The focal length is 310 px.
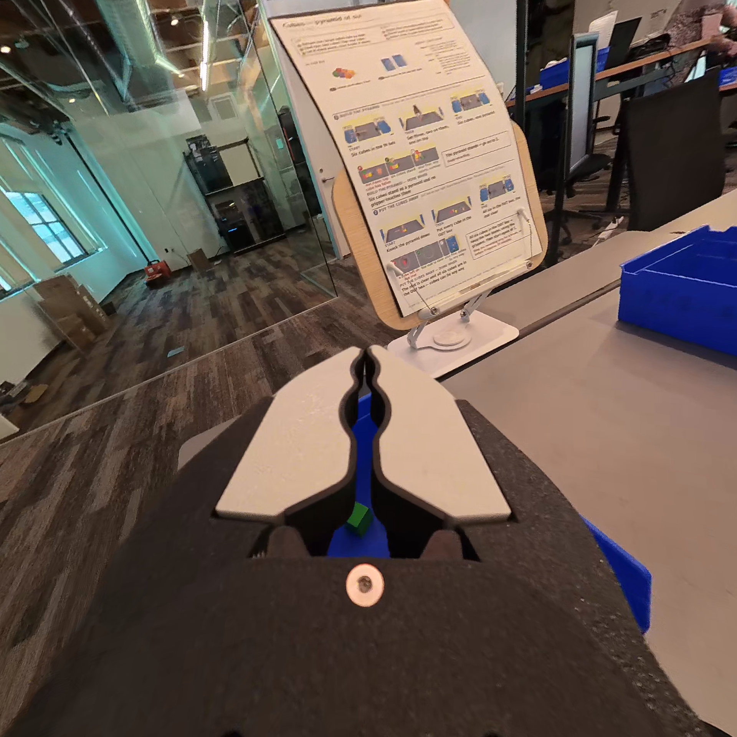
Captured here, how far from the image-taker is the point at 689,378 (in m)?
0.421

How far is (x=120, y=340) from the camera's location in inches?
145.88

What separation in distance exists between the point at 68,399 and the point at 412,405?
12.137ft

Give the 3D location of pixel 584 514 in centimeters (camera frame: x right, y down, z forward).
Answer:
(22.2, 15.1, 31.9)

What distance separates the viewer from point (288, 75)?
307.1 cm

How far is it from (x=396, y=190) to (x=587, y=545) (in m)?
0.466

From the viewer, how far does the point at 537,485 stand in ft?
0.232

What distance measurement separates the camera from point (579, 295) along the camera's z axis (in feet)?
2.133

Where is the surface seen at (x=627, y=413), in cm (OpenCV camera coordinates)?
(33.5, 5.8, 40.1)

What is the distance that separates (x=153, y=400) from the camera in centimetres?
227.2

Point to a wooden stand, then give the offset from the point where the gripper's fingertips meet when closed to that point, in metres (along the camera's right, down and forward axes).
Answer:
(368,256), offset (0.001, -0.149, 0.286)

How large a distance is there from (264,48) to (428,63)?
3979mm

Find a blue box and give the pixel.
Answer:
(622,578)

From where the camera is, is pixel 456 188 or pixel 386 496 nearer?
pixel 386 496

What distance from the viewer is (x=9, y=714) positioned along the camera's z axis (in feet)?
3.020

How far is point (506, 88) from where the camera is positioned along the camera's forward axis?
453.8cm

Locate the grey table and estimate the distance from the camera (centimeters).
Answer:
(558, 438), 39.6 centimeters

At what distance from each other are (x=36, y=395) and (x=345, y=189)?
12.551ft

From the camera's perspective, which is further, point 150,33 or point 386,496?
point 150,33

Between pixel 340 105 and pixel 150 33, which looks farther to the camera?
pixel 150 33

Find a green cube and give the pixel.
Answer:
(359,522)
